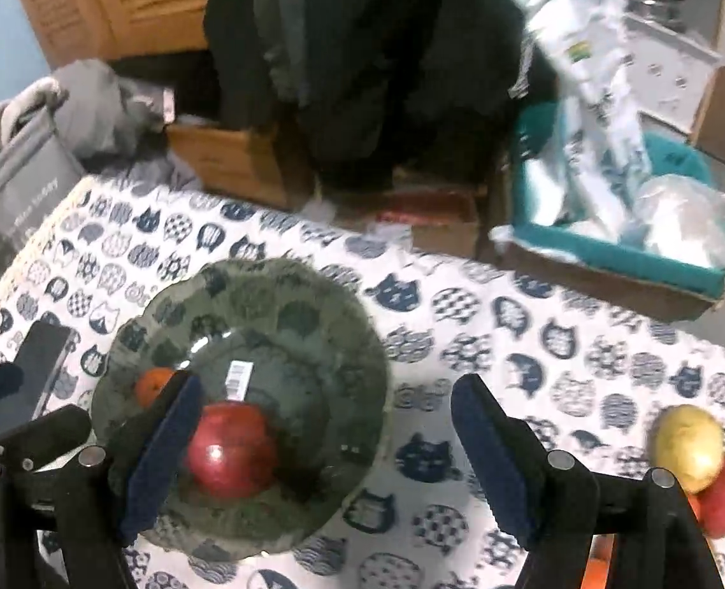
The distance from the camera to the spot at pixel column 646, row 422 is 0.27 meters.
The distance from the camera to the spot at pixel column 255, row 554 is 0.24 meters.
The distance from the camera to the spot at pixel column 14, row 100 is 0.44 meters.
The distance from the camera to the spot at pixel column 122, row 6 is 0.52 meters.
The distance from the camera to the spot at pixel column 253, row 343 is 0.34 meters.
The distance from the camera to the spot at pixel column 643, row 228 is 0.41 meters.
